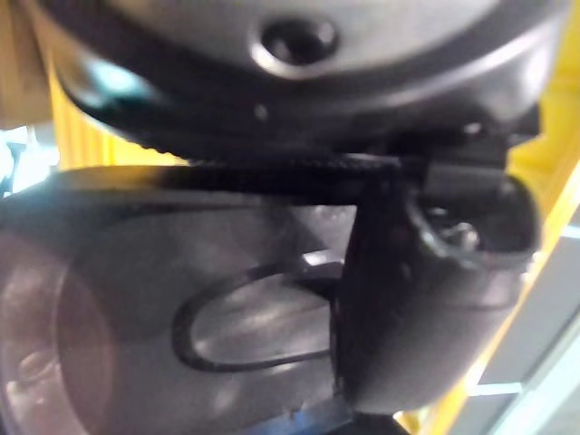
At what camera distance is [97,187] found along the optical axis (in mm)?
70

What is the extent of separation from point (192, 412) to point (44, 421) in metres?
0.045

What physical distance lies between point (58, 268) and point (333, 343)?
8.2cm

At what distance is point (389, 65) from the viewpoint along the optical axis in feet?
0.146

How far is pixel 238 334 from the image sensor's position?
0.314 feet

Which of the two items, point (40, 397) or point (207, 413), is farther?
point (207, 413)

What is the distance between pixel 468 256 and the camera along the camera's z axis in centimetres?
4.6

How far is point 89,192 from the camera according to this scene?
7.0 centimetres

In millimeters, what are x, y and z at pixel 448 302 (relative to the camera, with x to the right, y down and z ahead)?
(27, 13, 50)

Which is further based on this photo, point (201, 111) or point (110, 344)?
point (110, 344)

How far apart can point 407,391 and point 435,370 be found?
11mm

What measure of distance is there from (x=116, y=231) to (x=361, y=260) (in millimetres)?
68

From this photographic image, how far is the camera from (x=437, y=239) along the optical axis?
48 mm

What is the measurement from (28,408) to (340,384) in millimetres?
94

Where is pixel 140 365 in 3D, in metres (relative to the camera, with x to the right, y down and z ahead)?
(-0.054, 0.044, 0.090)

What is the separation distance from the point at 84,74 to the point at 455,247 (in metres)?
0.071

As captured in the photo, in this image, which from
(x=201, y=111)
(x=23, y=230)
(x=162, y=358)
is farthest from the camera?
(x=162, y=358)

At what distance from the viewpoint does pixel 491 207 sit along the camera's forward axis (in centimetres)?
5.2

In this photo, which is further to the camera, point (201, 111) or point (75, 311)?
point (75, 311)

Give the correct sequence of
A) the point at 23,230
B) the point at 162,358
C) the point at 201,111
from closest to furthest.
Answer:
the point at 201,111 → the point at 23,230 → the point at 162,358

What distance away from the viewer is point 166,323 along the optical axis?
0.088 metres

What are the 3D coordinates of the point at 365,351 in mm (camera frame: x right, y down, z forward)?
(16, 29, 67)

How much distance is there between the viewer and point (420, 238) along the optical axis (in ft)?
0.159
